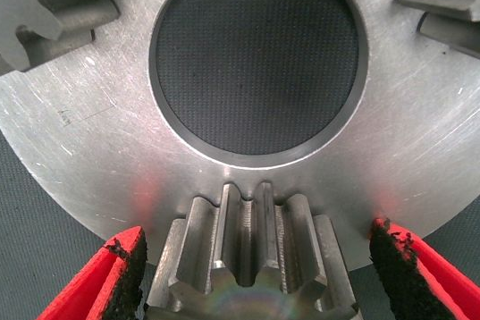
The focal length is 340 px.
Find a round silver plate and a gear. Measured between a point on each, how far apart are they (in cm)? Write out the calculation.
Round silver plate: pixel (415, 145), depth ≈ 8.5 cm
Gear: pixel (252, 285), depth ≈ 7.2 cm
Gap in the image plane ≈ 5.1 cm
Depth gap = 8.5 - 7.2 = 1.3 cm
Total distance = √(gap in the image plane² + depth gap²) = √(5.1² + 1.3²) = 5.3 cm
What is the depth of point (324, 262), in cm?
8.2
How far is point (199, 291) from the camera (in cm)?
7.2
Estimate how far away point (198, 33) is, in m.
0.081
